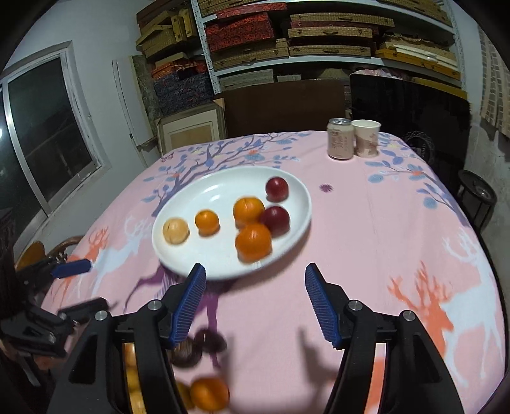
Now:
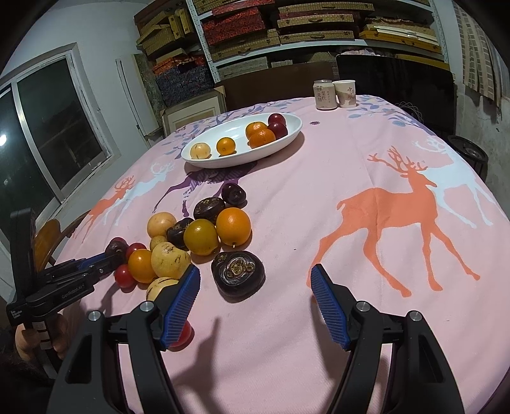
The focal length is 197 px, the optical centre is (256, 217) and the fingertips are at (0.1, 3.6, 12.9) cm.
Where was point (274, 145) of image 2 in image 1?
[269, 262]
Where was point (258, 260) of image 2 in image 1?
out of view
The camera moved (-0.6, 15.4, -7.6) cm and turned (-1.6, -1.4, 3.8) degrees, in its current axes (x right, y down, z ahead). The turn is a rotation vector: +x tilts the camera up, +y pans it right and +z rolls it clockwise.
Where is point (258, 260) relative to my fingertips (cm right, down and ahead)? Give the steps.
Same point in image 1: out of view, so can't triangulate
Depth ≈ 16.6 cm
Right of the camera = (x − centre x) × depth / focal length = (258 − 256) × 16.6 / 197 = 0.2 cm
Down from the camera = (y − centre y) × depth / focal length = (260 − 217) × 16.6 / 197 = 3.6 cm
From the fingertips = (right, down, depth) − fingertips = (0.2, 3.6, 16.6) − (0.1, 3.6, 12.9) = (0.1, 0.0, 3.7) cm
Is that point where the fingertips would close? no
